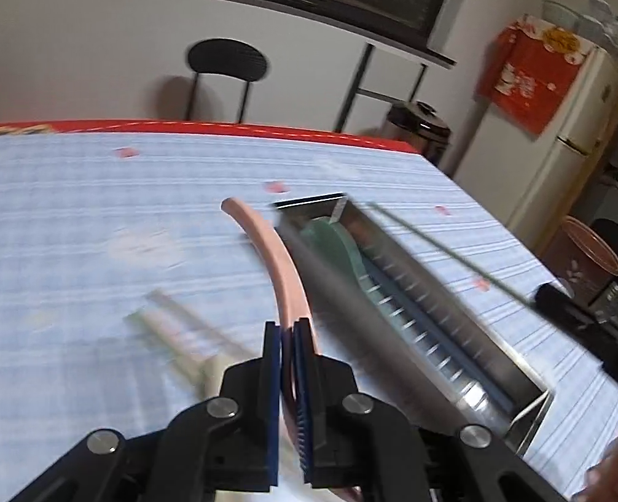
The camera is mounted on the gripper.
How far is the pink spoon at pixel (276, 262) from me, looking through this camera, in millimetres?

139 mm

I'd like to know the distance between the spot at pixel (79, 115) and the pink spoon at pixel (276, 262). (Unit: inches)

47.4 in

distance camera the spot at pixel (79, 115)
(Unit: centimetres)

99.7 cm

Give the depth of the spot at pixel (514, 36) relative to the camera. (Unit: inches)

58.5 in

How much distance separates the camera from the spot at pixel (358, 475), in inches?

2.7 in

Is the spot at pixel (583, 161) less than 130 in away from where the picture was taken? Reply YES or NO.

YES

